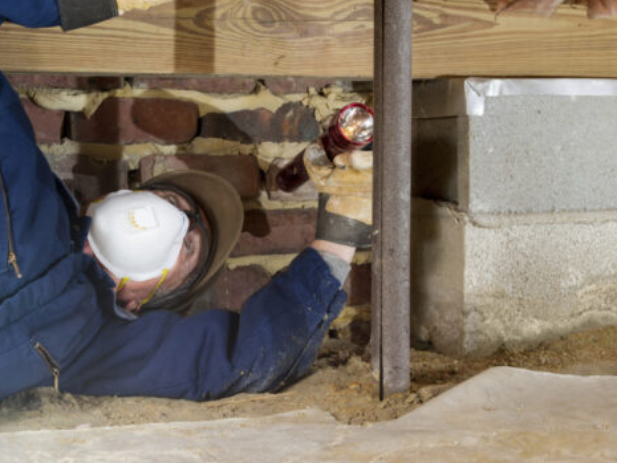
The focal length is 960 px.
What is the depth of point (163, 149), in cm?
172.7
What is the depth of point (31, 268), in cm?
144.8
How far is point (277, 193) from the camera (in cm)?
178.8
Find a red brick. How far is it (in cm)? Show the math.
Position in the image: (198, 84)
Opposite edges: (129, 80), (255, 85)
Size in the image = sqrt((255 - 129)**2 + (85 - 80)**2) = 126 px
Real size ~ 22.6 cm
Distance = focal length * real size / size in the image = 960 * 22.6 / 126 = 172.2 cm
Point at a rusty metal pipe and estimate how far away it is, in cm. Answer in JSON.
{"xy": [392, 183], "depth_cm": 126.6}
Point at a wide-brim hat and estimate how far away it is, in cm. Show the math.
Position in the image: (215, 214)
Opposite edges: (203, 171), (207, 285)
Size in the image = sqrt((207 - 203)**2 + (285 - 171)**2) = 114 px
Real size ~ 20.7 cm
Distance = focal length * real size / size in the image = 960 * 20.7 / 114 = 174.3 cm
